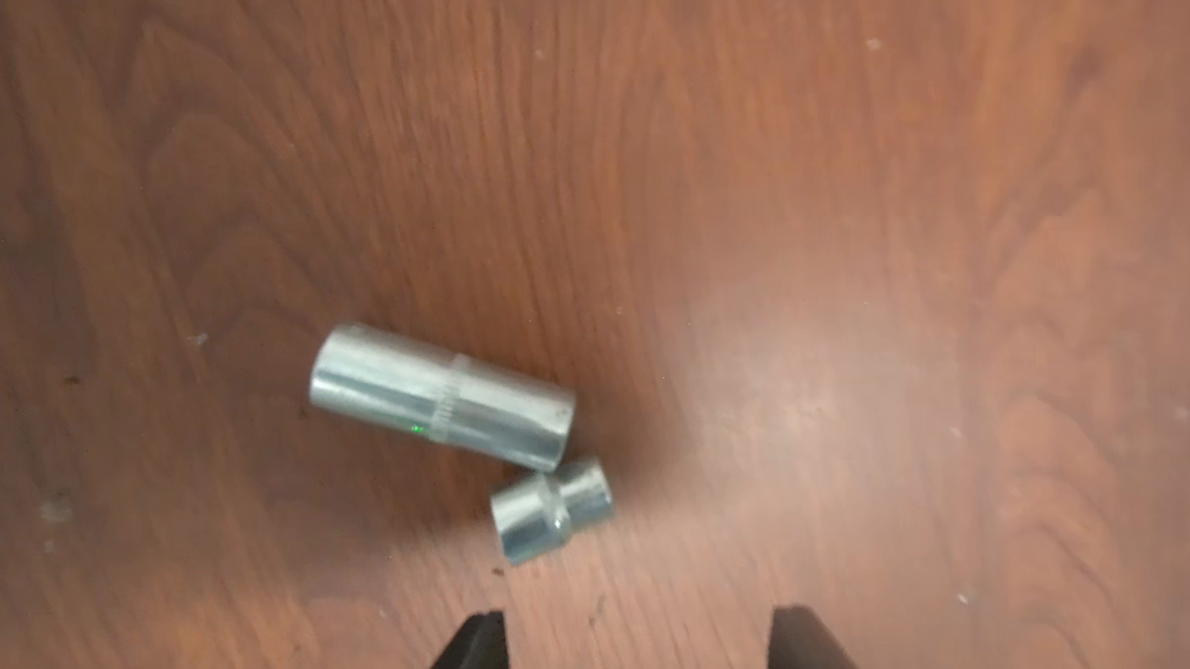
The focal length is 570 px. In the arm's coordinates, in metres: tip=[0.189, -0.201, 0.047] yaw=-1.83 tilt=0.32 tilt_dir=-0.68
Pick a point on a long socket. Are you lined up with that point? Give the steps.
Long socket: pixel (441, 409)
Going straight down, the gripper lands at: (621, 504)
Offset right in the picture ≈ -0.036 m
Offset up in the picture ≈ 0.029 m
Picture right, in the arm's axes = (cos(yaw), sin(yaw)) = (cos(-1.83), sin(-1.83)) = (-0.256, -0.967)
Picture up, in the arm's axes = (-sin(yaw), cos(yaw)) = (0.967, -0.256)
Move = offset right × picture right + offset up × picture up = -0.036 × (-0.256, -0.967) + 0.029 × (0.967, -0.256) = (0.037, 0.027) m
Goal = tip + move = (0.189, -0.201) + (0.037, 0.027) = (0.226, -0.174) m
Length of the move = √(0.037² + 0.027²) = 0.046 m
Lined up (within 0.02 m)? 0.046 ≥ 0.02, so no
